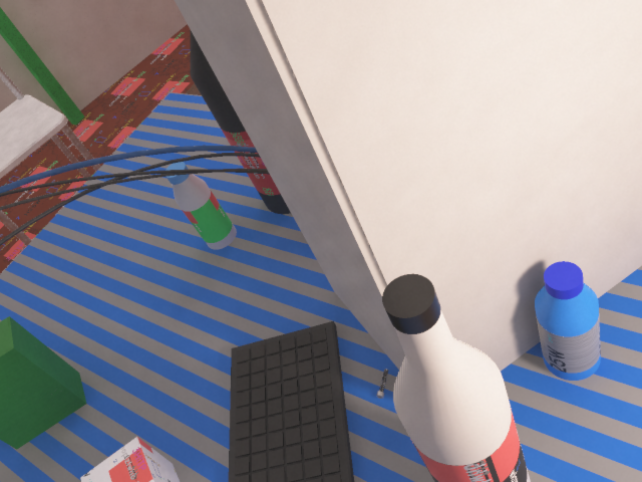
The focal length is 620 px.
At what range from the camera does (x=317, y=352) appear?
69.4 cm

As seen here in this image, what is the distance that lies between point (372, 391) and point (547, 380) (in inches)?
6.84

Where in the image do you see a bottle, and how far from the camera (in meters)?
(449, 394), 0.389 meters

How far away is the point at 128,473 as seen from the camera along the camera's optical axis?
60.6cm

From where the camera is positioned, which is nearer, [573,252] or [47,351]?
[573,252]

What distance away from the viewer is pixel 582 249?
1.885 ft

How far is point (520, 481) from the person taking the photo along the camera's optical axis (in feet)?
1.621

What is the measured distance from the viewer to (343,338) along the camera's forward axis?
28.16 inches

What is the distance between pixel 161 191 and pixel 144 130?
20.8cm

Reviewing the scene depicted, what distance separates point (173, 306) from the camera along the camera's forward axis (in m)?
0.843

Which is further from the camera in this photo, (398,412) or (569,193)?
(569,193)

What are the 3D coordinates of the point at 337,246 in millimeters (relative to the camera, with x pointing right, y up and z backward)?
(14, -5, -519)

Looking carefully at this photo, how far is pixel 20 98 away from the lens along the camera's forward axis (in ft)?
8.088

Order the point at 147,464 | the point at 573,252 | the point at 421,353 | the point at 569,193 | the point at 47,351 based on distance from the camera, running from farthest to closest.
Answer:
the point at 47,351, the point at 147,464, the point at 573,252, the point at 569,193, the point at 421,353

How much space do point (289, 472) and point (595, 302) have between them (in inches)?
12.87

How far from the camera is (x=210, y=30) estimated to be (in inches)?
16.88

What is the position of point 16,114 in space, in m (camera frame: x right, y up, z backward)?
(-1.185, 0.490, -2.386)

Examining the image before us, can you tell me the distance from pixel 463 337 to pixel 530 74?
0.243 metres
